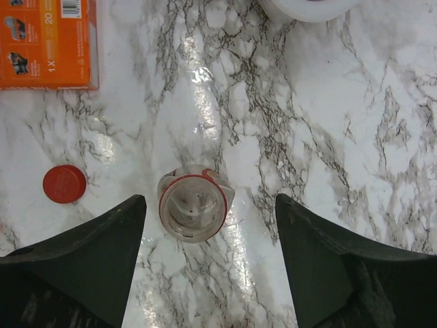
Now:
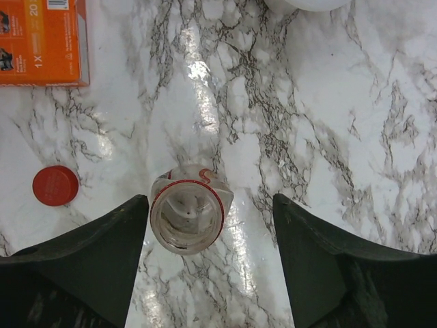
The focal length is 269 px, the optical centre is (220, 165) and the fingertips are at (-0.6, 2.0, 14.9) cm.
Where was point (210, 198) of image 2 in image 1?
[215, 192]
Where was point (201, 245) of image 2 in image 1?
[206, 234]
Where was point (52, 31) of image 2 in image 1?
[65, 38]
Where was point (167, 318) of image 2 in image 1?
[169, 314]
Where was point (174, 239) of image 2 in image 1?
[181, 229]
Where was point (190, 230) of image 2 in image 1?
[193, 226]
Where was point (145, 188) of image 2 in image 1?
[149, 187]
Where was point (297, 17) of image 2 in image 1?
[295, 26]
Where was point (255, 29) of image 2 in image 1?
[256, 37]
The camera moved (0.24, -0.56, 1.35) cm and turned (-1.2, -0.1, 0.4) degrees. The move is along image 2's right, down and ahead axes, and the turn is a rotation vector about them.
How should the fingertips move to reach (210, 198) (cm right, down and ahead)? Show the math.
Match in image 1: (215, 192)
Lens distortion: small
Corrected for the turn = (215, 192) rotated by (1.2, 0.1, -0.4) degrees = (216, 186)
Parallax in y = 186 - 198 = -12 px
Pixels from centre = 186 - 165 = 21 px
Depth = (focal length * move down - pixels from centre * move ahead) / parallax = (269 * (-0.56) - 21 * 1.35) / (-12) = (-150.64 - 28.35) / (-12) = -178.99 / (-12) = 14.9 cm
Right of the camera = (x - centre x) * depth / focal length = (210 - 220) * 14.9 / 269 = -0.6 cm
Down from the camera = (y - centre y) * depth / focal length = (198 - 165) * 14.9 / 269 = 1.8 cm
From the fingertips = (right, down, depth) - fingertips = (-0.6, 1.8, 14.9) - (-0.6, 2.0, 14.9) = (0.0, -0.2, 0.0) cm
Between the fingers? yes
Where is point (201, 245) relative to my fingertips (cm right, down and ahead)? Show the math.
Match in image 1: (206, 234)
Lens distortion: small
Corrected for the turn = (206, 234) rotated by (1.2, 0.1, -0.4) degrees = (207, 228)
Parallax in y = 228 - 245 = -17 px
Pixels from centre = 228 - 165 = 63 px
Depth = (focal length * move down - pixels from centre * move ahead) / parallax = (269 * (-0.56) - 63 * 1.35) / (-17) = (-150.64 - 85.05) / (-17) = -235.69 / (-17) = 13.9 cm
Right of the camera = (x - centre x) * depth / focal length = (201 - 220) * 13.9 / 269 = -1.0 cm
Down from the camera = (y - centre y) * depth / focal length = (245 - 165) * 13.9 / 269 = 4.1 cm
From the fingertips = (right, down, depth) - fingertips = (-1.0, 4.1, 13.9) - (-0.6, 2.0, 14.9) = (-0.4, 2.1, -1.0) cm
Between the fingers? yes
